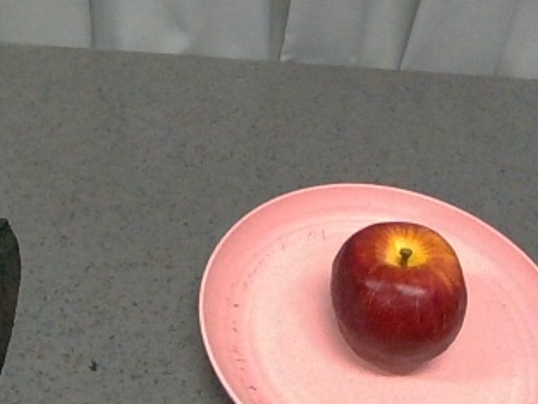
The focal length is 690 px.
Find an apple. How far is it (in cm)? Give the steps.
Location: (399, 294)
Endpoints: (375, 223), (422, 362)
Size in the image = √((422 − 375)² + (362 − 223)²) = 147 px
Real size ≈ 8.0 cm
Depth = focal length × real size / size in the image = 690 × 8.0 / 147 = 37.6 cm
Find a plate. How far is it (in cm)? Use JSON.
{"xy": [272, 356], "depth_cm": 40.5}
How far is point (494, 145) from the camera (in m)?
0.619
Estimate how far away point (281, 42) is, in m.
0.722
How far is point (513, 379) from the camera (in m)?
0.398
